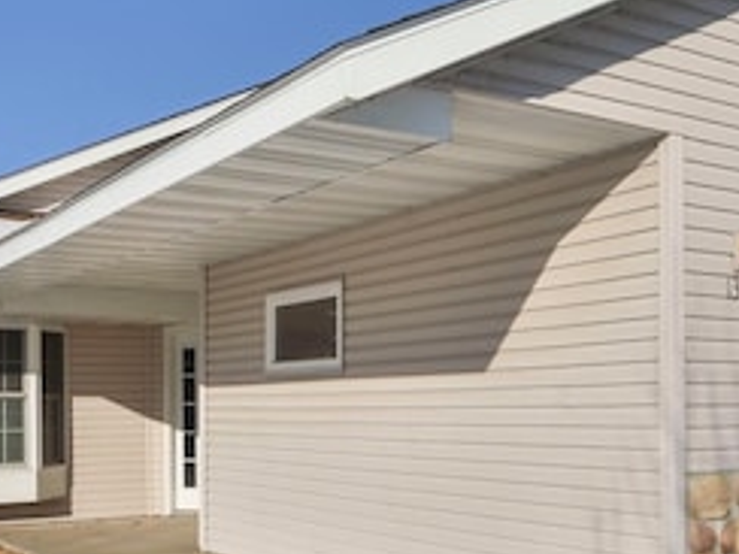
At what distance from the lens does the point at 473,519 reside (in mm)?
7521

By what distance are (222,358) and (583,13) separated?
6.38 meters

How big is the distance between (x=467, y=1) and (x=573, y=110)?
0.93 m

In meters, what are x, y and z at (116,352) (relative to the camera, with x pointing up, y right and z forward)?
(-0.86, -2.88, 14.22)

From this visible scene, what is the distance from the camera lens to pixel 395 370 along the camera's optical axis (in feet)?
27.7

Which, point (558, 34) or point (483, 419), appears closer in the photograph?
point (558, 34)

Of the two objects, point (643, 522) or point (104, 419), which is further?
point (104, 419)

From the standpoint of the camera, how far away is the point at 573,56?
589 cm

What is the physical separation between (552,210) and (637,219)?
71 cm

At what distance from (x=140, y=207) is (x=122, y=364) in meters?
6.89

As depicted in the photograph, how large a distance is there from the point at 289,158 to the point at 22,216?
8.96m

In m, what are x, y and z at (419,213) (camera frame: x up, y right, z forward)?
(0.43, 0.34, 8.11)

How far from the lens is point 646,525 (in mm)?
6168

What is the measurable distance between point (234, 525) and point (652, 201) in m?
5.97

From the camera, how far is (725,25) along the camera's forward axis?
21.3 ft

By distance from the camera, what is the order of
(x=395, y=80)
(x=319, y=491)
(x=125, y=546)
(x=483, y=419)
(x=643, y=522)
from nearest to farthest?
(x=395, y=80)
(x=643, y=522)
(x=483, y=419)
(x=319, y=491)
(x=125, y=546)

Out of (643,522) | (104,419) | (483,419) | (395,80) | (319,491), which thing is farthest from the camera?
(104,419)

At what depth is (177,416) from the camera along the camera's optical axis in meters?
14.4

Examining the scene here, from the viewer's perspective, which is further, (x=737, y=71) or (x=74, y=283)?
(x=74, y=283)

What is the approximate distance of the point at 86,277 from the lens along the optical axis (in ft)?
38.6

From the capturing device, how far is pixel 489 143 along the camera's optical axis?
21.1 ft

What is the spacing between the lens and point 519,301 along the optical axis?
718 centimetres

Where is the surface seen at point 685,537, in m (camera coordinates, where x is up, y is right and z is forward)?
(-1.32, 1.61, 6.05)
